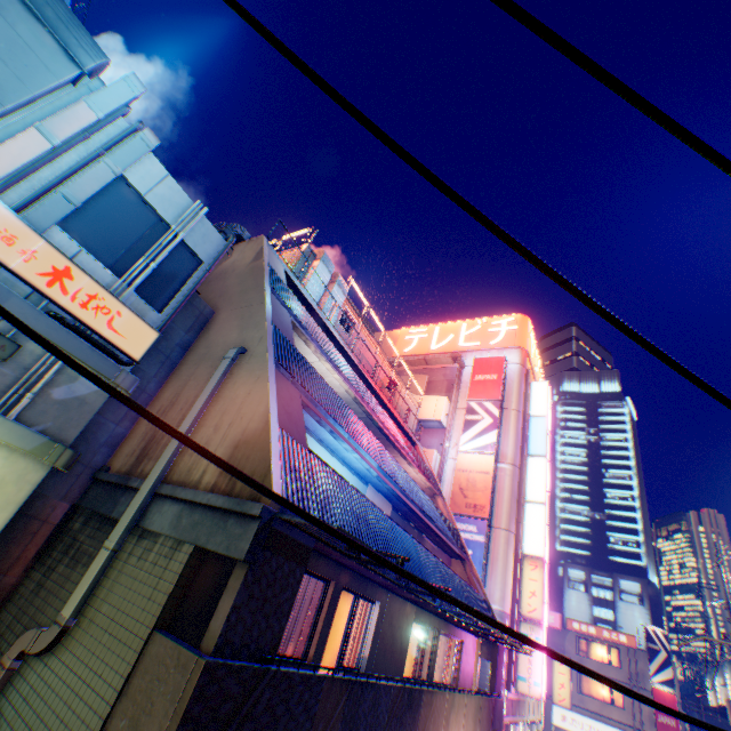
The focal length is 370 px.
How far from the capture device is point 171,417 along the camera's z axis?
27.8 ft

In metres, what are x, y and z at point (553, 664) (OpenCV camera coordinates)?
(15.16, 24.09, 29.48)

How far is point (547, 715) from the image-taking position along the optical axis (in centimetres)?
3488

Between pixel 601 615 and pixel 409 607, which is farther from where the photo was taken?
pixel 601 615

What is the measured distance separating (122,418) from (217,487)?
4276mm

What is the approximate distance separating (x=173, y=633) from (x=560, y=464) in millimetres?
83120

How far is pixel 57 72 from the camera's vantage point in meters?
5.62

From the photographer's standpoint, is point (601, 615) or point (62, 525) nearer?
point (62, 525)

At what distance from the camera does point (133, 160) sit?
6730 mm

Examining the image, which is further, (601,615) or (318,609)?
(601,615)

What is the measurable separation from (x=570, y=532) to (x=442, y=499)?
59.6 m

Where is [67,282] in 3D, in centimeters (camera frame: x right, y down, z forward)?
(-464, -129, 570)

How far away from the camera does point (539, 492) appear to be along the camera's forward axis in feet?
83.3

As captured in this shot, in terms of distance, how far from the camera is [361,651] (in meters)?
9.84

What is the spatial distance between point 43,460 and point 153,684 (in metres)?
3.45

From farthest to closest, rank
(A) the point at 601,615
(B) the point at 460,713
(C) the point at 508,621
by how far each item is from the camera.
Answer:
(A) the point at 601,615
(C) the point at 508,621
(B) the point at 460,713

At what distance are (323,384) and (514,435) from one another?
20.6 m

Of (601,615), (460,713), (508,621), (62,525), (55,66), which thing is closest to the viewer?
(55,66)

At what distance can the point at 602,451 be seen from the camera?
72750mm

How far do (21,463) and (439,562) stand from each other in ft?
41.0

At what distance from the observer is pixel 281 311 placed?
37.4 feet

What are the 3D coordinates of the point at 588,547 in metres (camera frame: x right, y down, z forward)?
(39.21, 31.99, 64.19)

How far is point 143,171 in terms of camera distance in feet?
23.3
